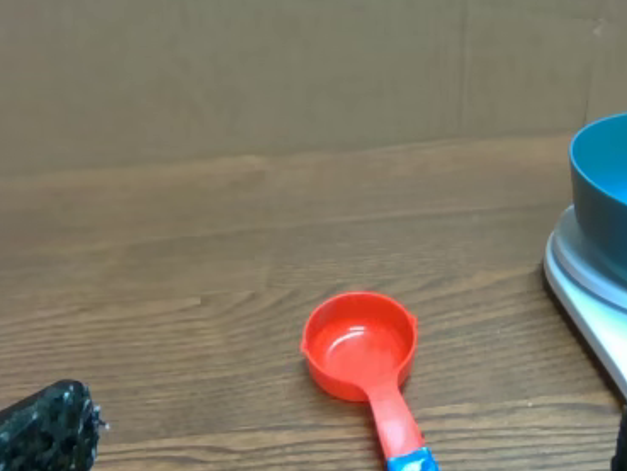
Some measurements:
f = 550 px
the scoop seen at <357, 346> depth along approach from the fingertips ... 18.7 cm.
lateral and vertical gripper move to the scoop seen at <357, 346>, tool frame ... Left: 0.5 cm; down: 13.8 cm.
